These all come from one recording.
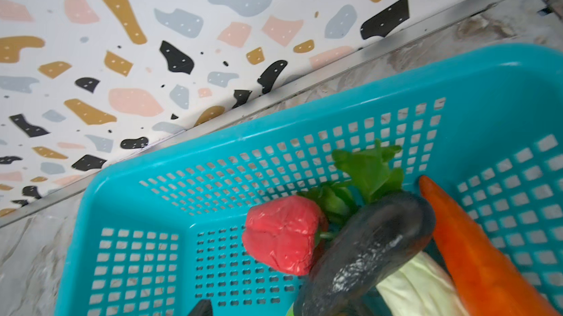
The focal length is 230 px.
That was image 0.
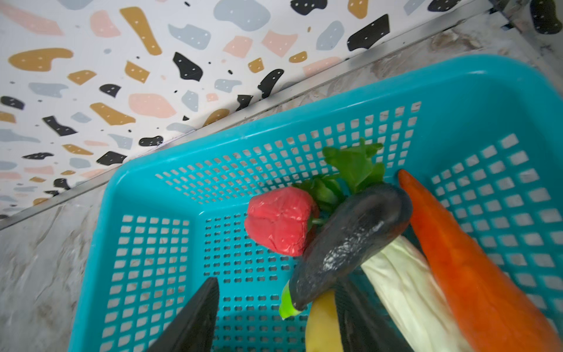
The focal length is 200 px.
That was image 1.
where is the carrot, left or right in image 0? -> right
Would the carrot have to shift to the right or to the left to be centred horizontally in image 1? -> left
